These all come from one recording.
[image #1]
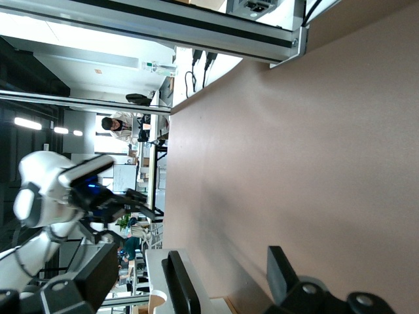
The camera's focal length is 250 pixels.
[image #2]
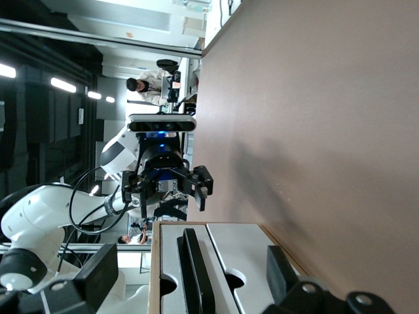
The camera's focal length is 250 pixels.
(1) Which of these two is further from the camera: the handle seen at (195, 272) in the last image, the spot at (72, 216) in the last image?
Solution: the spot at (72, 216) in the last image
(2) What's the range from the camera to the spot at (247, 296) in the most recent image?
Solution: 26.9 cm
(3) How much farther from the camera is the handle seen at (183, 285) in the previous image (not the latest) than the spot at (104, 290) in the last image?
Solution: 19.1 cm
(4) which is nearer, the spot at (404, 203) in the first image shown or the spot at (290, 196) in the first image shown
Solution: the spot at (404, 203) in the first image shown
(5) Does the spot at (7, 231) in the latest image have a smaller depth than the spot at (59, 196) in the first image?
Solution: no
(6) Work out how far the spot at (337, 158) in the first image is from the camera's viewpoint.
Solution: 29.1 cm
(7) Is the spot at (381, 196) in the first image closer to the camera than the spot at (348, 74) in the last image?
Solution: yes
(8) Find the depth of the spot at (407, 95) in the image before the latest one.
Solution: 21.9 cm
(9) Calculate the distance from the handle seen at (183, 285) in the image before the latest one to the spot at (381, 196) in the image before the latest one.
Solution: 24.9 cm
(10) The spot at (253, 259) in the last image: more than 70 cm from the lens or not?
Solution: no
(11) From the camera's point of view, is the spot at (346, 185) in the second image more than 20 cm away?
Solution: yes
